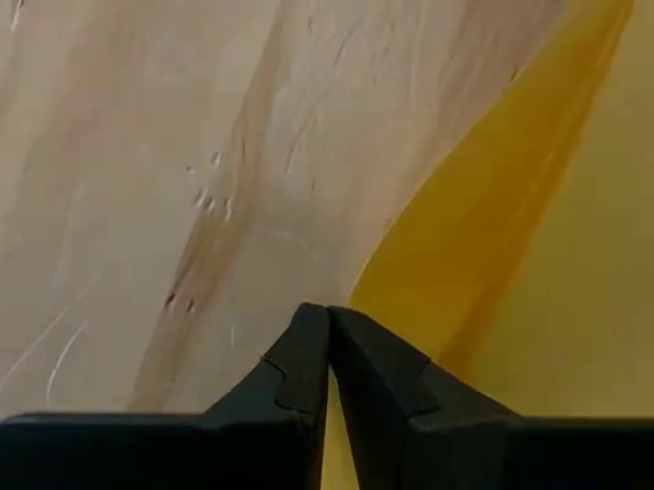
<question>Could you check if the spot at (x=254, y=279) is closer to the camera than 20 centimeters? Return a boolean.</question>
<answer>true</answer>
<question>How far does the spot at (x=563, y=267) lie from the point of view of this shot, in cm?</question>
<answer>14.1 centimeters</answer>
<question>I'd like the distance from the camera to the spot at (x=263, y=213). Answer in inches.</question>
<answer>4.3 inches</answer>
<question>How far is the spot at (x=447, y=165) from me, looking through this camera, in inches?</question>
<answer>4.9 inches</answer>
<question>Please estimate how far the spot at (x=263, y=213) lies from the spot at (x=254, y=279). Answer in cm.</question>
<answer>1.7 centimeters</answer>
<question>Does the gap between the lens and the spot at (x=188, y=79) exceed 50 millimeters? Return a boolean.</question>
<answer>true</answer>
